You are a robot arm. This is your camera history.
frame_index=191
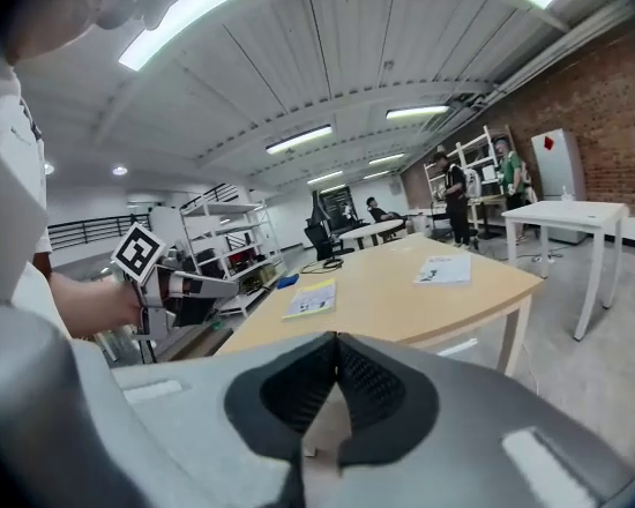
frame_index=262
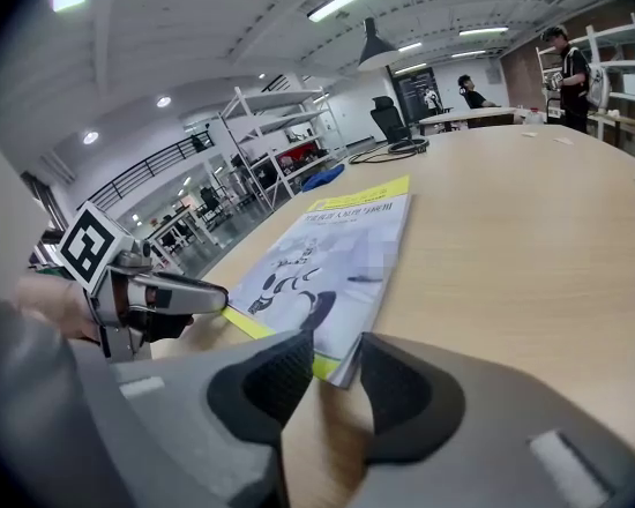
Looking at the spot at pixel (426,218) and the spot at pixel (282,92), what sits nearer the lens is the spot at pixel (426,218).
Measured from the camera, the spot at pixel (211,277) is 34.0 centimetres away.
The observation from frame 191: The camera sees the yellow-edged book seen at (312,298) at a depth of 67.7 centimetres.
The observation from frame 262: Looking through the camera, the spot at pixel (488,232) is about 11.9 centimetres away.
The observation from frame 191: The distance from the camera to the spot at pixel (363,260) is 101.5 centimetres.
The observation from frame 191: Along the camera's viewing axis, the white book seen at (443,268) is 54.0 centimetres out.
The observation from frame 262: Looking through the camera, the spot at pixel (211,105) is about 608.2 centimetres away.
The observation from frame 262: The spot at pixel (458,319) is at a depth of 8.7 centimetres.
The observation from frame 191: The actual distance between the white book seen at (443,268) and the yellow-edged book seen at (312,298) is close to 51.0 centimetres.
